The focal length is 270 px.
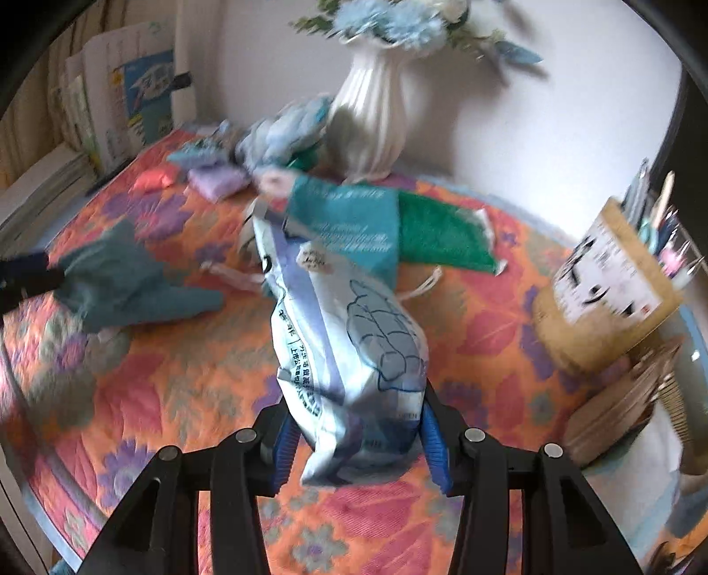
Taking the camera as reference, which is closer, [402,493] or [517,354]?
[402,493]

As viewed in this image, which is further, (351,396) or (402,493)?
(402,493)

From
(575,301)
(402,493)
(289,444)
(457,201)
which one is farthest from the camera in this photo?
(457,201)

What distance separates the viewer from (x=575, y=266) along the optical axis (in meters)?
0.15

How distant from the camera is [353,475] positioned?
0.279 feet

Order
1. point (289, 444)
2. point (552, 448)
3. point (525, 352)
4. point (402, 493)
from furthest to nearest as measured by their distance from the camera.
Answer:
point (525, 352) > point (402, 493) > point (289, 444) > point (552, 448)

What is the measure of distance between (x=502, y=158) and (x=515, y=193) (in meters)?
0.06

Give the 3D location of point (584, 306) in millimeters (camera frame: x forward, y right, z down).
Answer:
(142, 159, -4)

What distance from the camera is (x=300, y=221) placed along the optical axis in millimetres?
207

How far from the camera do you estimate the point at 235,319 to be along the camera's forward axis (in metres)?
0.16

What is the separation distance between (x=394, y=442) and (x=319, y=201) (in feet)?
0.65

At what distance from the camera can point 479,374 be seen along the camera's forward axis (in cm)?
16.1

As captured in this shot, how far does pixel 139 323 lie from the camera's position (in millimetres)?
130

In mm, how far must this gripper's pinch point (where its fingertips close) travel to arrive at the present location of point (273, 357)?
53

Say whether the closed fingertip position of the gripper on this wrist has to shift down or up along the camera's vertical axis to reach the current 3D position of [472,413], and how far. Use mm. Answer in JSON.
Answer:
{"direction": "down", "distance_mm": 24}

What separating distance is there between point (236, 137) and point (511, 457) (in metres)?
0.35

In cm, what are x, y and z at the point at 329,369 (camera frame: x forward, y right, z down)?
(8.4, -0.9, 1.8)

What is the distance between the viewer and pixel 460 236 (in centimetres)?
22.3

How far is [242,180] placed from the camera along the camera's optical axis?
0.23 meters

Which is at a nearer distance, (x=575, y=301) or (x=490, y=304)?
(x=575, y=301)

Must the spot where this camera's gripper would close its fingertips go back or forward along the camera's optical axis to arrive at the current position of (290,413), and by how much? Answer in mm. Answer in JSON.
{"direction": "back", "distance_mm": 41}

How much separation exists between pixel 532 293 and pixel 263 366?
23.1 centimetres

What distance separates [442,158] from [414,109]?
0.08m

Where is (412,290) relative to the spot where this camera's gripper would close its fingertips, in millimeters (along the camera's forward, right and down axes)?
(65, 39, -52)

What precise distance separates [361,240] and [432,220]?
74mm

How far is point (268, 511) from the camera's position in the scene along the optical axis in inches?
3.91

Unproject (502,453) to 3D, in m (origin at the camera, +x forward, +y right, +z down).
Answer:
(0.064, 0.042, 0.041)
